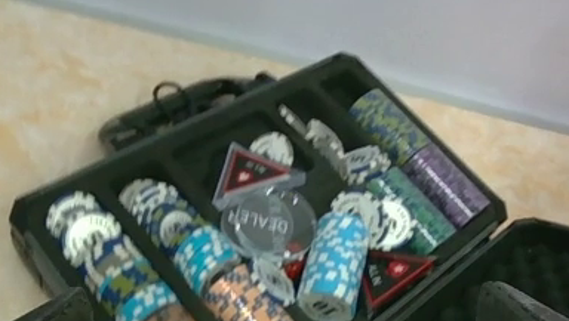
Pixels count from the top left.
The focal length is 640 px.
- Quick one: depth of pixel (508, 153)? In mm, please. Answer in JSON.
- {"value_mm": 651}
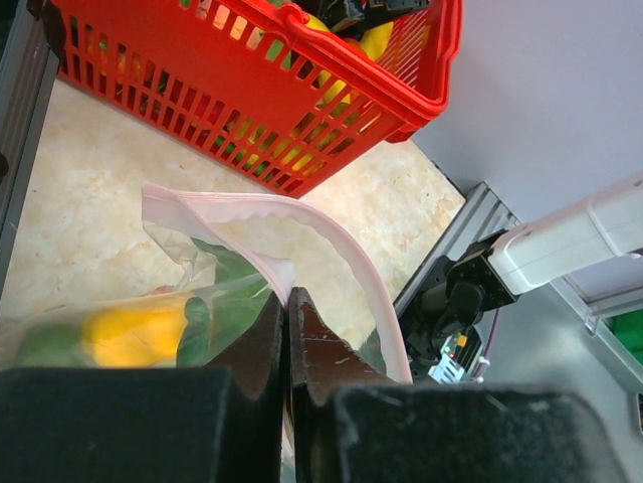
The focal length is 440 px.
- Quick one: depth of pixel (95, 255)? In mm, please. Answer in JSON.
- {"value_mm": 414}
